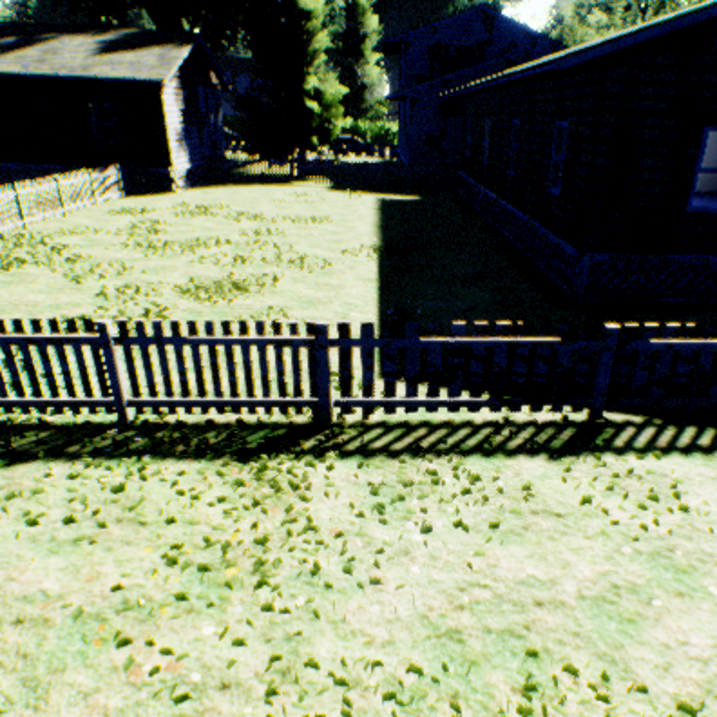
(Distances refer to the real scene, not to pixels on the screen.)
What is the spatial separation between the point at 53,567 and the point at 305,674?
8.23 feet

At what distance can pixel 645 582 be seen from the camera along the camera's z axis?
4580 millimetres

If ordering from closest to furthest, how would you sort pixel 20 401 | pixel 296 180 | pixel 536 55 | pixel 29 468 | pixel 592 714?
pixel 592 714 → pixel 29 468 → pixel 20 401 → pixel 296 180 → pixel 536 55

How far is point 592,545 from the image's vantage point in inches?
198

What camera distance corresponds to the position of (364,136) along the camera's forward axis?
69122 millimetres

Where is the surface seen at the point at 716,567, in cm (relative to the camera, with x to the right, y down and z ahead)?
(321, 188, 469)

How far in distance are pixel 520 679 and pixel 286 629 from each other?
1772 mm

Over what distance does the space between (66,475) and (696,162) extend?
12064mm

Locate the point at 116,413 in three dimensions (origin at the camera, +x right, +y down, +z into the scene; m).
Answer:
(-2.95, 0.73, 7.63)

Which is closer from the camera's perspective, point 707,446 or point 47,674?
point 47,674

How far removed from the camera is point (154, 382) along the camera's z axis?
293 inches

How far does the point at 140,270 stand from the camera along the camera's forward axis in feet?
48.7

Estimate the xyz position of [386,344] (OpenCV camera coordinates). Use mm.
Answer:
(375, -138, 7093)

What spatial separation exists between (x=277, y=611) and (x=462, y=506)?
83.2 inches

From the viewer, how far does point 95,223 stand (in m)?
20.7

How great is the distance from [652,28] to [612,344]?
6538 mm

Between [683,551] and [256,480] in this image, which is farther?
[256,480]

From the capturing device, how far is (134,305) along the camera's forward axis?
1209 cm

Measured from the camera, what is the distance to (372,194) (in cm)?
2981

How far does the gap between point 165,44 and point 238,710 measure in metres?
31.0

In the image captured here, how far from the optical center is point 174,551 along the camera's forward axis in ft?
17.2

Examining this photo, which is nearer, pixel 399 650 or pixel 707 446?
pixel 399 650

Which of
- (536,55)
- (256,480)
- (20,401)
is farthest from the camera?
(536,55)
